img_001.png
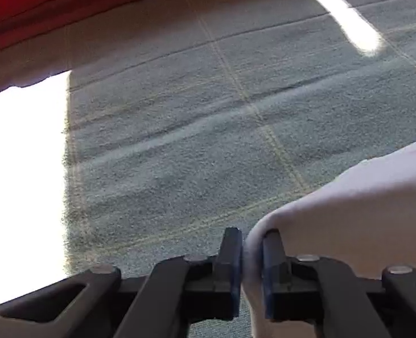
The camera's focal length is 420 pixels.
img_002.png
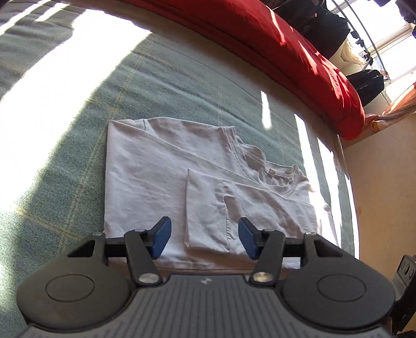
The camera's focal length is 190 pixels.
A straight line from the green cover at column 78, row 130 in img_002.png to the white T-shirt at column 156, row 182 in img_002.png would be 10.9 centimetres long.
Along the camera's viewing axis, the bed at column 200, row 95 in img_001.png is 37.8 centimetres out.
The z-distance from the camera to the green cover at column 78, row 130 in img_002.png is 17.9 centimetres.
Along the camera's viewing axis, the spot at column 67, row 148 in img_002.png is 16.5 centimetres out.
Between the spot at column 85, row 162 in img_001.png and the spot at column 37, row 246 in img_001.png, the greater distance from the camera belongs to the spot at column 85, row 162 in img_001.png.
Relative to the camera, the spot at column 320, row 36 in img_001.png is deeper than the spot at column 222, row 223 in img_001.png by 11.4 centimetres.
